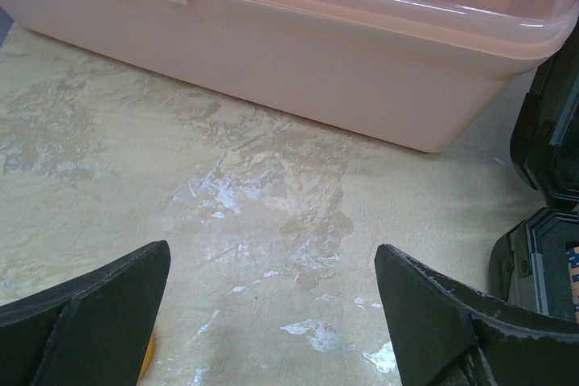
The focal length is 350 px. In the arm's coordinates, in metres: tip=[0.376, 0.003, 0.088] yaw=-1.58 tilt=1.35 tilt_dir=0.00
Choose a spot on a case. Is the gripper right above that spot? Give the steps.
Case: at (568, 132)
Where the gripper would land: (281, 293)
Error right in the image ≈ 0.156 m
Error up in the image ≈ 0.065 m
Image right, in the arm's axes = (cos(yaw), sin(yaw)) = (cos(-1.58), sin(-1.58)) = (-0.009, -1.000)
Image up, in the arm's axes = (-sin(yaw), cos(yaw)) = (1.000, -0.009)
Move = error right × image right + error up × image up = 0.156 × (-0.009, -1.000) + 0.065 × (1.000, -0.009) = (0.064, -0.157) m
Goal = tip + move = (0.376, 0.003) + (0.064, -0.157) = (0.440, -0.154) m
Distance to move = √(0.064² + (-0.157)²) = 0.170 m
Lined up (within 0.02 m)? 0.170 ≥ 0.02, so no
